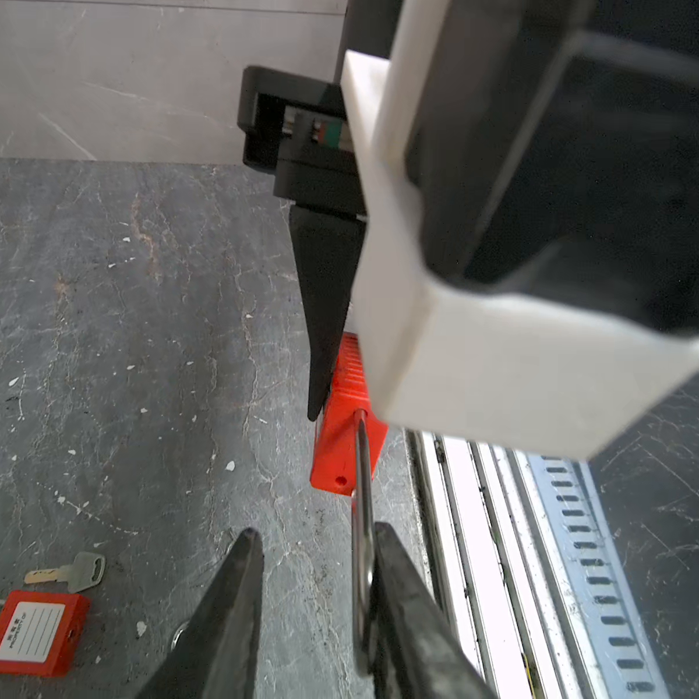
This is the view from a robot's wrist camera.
[request] Is advancing the gripper 180 millimeters too little to take its fingertips up to the padlock @ (38, 629)? Yes or no?
[reply] No.
[request] Along the image's horizontal axis, which side of the key @ (84, 571) do the jaws fall on?
[reply] right
[request] On which side of the padlock @ (38, 629) do the gripper's jaws appear in the photo, left or right?
[reply] right
